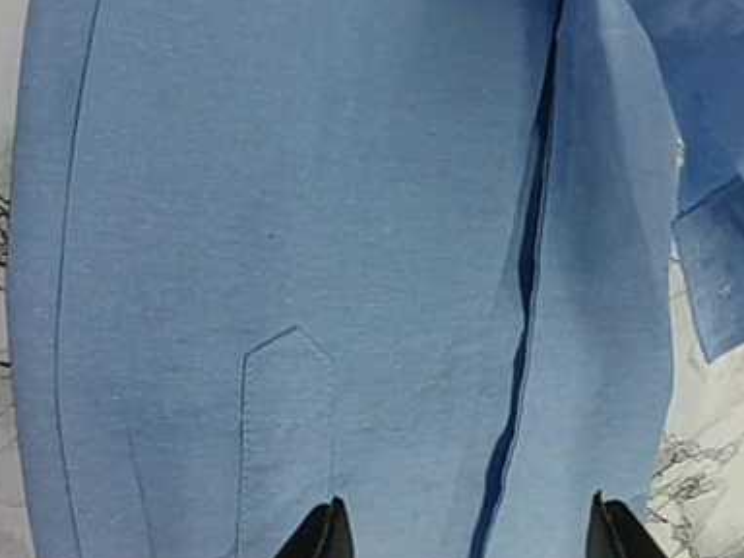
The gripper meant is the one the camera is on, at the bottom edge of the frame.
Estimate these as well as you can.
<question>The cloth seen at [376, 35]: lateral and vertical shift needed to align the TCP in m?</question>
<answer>Left by 0.030 meters, up by 0.047 meters.</answer>
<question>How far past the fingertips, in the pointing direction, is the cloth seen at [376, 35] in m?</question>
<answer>0.149 meters.</answer>
